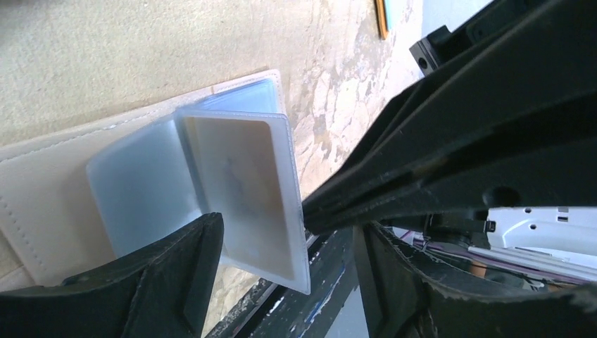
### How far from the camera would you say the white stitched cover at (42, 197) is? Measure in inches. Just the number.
4.2

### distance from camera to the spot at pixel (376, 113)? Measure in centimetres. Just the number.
41.0

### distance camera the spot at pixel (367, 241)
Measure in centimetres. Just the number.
11.8

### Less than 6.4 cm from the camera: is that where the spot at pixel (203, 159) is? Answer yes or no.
no

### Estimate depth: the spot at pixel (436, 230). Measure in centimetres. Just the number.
37.3

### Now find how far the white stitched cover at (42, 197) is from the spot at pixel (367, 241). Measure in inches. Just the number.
4.8

